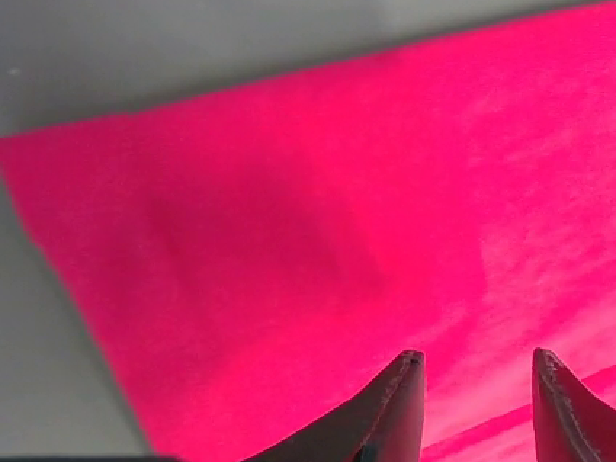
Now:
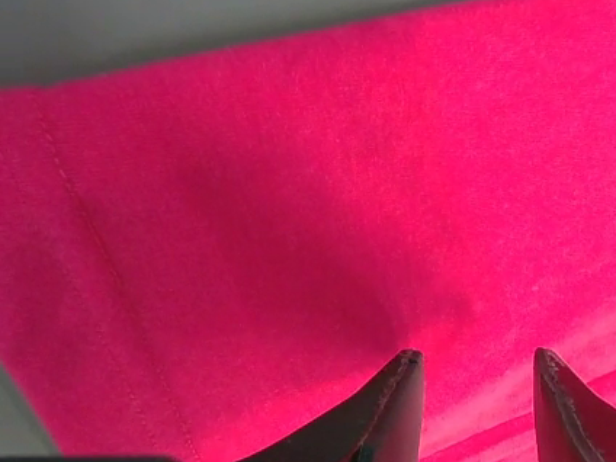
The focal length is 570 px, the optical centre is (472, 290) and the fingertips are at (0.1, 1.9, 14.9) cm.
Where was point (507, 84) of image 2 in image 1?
[504, 100]
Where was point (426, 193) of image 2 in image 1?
[437, 196]
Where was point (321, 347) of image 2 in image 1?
[348, 333]
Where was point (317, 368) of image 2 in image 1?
[345, 350]
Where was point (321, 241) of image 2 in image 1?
[348, 239]
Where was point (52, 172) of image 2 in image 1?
[138, 178]
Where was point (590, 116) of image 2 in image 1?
[583, 126]
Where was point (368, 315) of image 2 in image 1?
[388, 305]
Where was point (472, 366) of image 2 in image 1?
[485, 353]
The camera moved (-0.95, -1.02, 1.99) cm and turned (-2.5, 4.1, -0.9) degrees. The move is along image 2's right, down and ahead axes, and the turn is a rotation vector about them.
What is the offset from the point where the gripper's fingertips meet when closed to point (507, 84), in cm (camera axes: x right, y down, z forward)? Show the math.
In image 1: (504, 100)
Lens distortion: small
Without the rotation = (504, 100) rotated by (2.5, -4.1, 0.9) degrees = (467, 72)
Parallax in x = 467 - 507 = -40 px
Pixels from centre = 467 - 472 = -5 px
Depth = (focal length · move right - pixels from centre · move ahead) / parallax = (570 · (-0.95) - (-5) · 1.99) / (-40) = (-541.5 - (-9.95)) / (-40) = -531.55 / (-40) = 13.3 cm
Right of the camera = (x - centre x) · depth / focal length = (507 - 472) · 13.3 / 570 = 0.8 cm
Down from the camera = (y - centre y) · depth / focal length = (84 - 290) · 13.3 / 570 = -4.8 cm
Offset = (right, down, depth) - fingertips = (0.8, -4.8, 13.3) - (0.1, 1.9, 14.9) = (0.7, -6.7, -1.6) cm
Between the fingers? no
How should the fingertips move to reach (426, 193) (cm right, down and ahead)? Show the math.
In image 1: (437, 196)
Lens distortion: small
Without the rotation = (437, 196) rotated by (2.5, -4.1, 0.9) degrees = (397, 169)
Parallax in x = 397 - 426 = -29 px
Pixels from centre = 397 - 472 = -75 px
Depth = (focal length · move right - pixels from centre · move ahead) / parallax = (570 · (-0.95) - (-75) · 1.99) / (-29) = (-541.5 - (-149.25)) / (-29) = -392.25 / (-29) = 13.5 cm
Right of the camera = (x - centre x) · depth / focal length = (426 - 472) · 13.5 / 570 = -1.1 cm
Down from the camera = (y - centre y) · depth / focal length = (193 - 290) · 13.5 / 570 = -2.3 cm
Offset = (right, down, depth) - fingertips = (-1.1, -2.3, 13.5) - (0.1, 1.9, 14.9) = (-1.2, -4.2, -1.4) cm
Between the fingers? no
